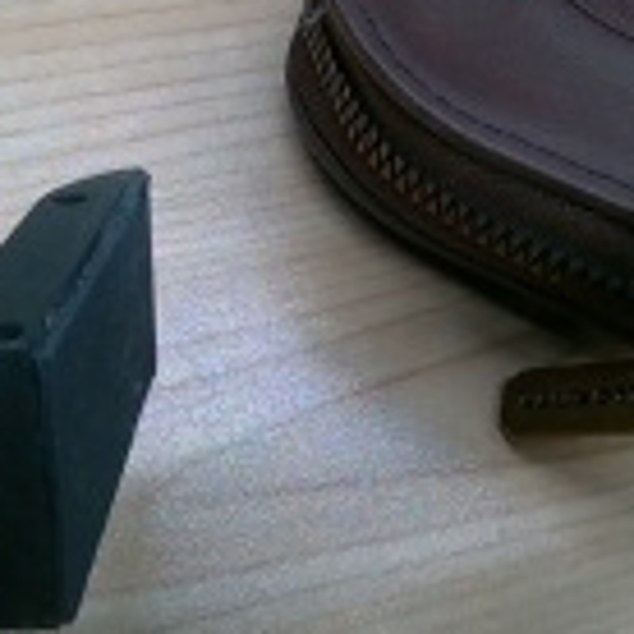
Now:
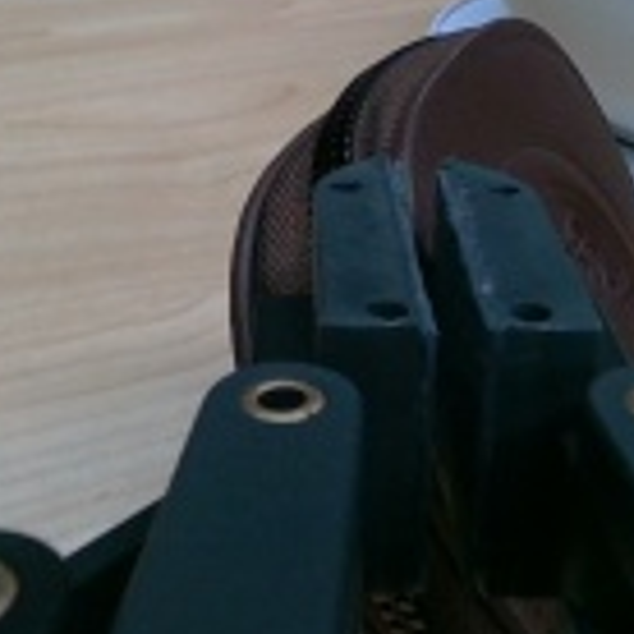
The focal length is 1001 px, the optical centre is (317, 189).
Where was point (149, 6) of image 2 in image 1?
out of view
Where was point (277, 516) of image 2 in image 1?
on the gripper
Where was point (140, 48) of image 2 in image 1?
out of view
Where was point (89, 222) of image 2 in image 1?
out of view
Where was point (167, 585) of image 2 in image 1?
on the gripper
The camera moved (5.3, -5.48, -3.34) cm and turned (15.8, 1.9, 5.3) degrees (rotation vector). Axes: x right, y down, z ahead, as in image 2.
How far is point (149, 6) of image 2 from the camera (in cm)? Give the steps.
Match in image 1: out of view, so can't triangulate
Estimated depth ~ 39.4 cm
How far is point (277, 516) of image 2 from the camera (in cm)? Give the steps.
Match in image 1: it moves with the camera, so can't triangulate
Estimated depth ~ 6.0 cm
